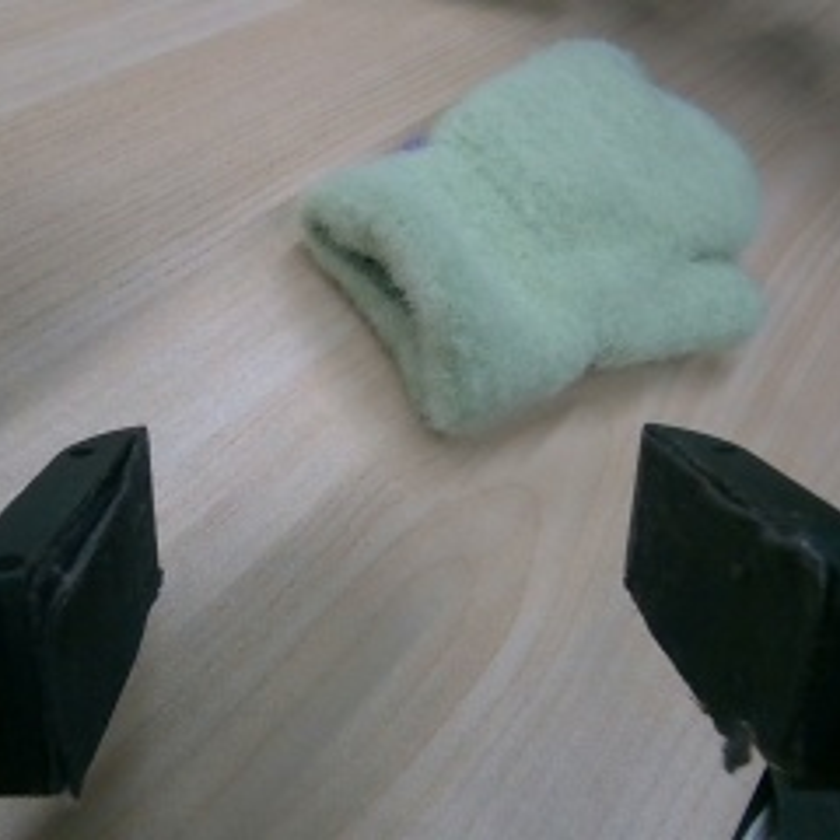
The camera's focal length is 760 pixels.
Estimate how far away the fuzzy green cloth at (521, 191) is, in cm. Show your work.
Real size: about 6.6 cm
Endpoints: (467, 99), (623, 361)
Size in the image = sqrt((623 - 467)^2 + (361 - 99)^2) = 305 px
Depth = focal length * real size / size in the image = 760 * 6.6 / 305 = 16.4 cm
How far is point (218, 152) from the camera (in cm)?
16.6
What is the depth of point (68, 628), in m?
0.069
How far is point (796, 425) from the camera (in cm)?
17.9
